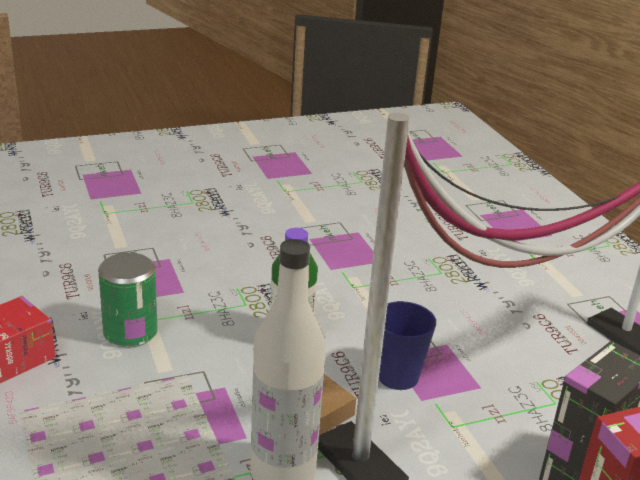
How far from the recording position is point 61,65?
4.62 m

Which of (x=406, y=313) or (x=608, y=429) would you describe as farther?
(x=406, y=313)

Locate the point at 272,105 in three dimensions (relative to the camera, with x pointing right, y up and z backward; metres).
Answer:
(-0.227, 0.644, -4.337)

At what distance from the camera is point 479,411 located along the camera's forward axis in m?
1.15

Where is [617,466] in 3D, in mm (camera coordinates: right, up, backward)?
(293, -223, -892)

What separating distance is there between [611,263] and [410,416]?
53.9cm

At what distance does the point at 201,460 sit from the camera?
1.05 m

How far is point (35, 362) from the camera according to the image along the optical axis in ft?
3.85

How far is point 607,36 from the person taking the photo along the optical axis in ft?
10.07

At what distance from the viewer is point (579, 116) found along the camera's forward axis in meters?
3.25

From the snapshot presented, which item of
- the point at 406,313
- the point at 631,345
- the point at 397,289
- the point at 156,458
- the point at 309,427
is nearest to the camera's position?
the point at 309,427

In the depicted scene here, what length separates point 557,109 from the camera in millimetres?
3323

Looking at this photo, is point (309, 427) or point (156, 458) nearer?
point (309, 427)

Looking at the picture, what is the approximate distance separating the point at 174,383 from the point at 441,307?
1.380 ft

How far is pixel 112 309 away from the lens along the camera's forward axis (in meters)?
1.19

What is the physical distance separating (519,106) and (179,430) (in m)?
2.65

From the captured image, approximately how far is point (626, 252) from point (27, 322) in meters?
0.96
